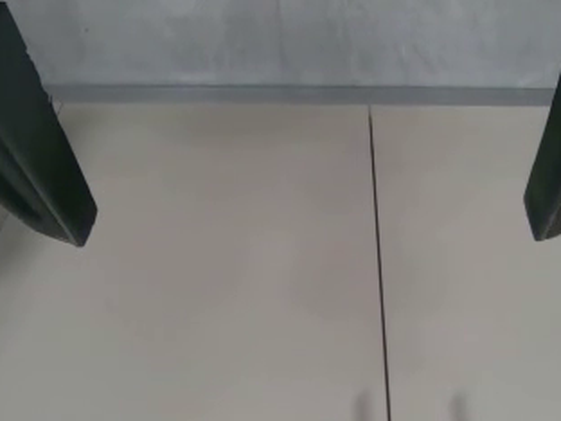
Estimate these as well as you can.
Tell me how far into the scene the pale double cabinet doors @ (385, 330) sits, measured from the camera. Roughly 55.2 cm.
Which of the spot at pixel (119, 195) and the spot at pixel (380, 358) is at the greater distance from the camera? The spot at pixel (119, 195).
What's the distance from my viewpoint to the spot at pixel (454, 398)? Roughly 49.8 cm.
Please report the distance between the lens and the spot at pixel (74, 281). Roughly 62.5 cm.
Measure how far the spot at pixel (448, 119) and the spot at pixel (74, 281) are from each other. Roughly 49.0 cm.
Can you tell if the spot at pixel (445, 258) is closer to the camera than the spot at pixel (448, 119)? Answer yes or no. Yes.
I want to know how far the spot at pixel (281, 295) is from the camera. Roughly 59.1 cm.
